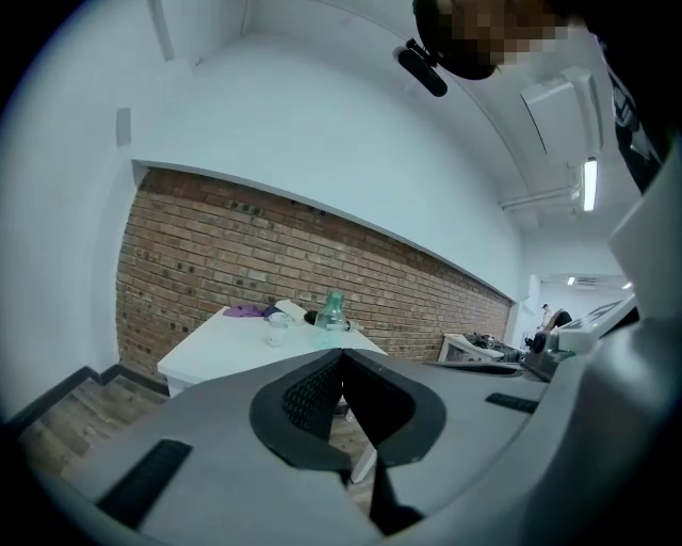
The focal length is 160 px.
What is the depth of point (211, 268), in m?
0.74
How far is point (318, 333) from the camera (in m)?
0.63
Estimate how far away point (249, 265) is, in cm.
81.5
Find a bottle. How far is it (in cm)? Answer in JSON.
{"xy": [330, 321], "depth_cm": 61.5}
